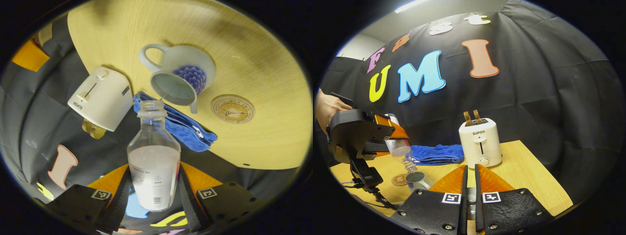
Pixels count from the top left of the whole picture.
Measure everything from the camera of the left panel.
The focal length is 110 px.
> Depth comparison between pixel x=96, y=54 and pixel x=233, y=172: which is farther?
pixel x=233, y=172
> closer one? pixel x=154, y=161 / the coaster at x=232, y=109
pixel x=154, y=161
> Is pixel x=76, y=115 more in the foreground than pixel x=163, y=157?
no
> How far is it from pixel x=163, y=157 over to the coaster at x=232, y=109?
about 185 millimetres
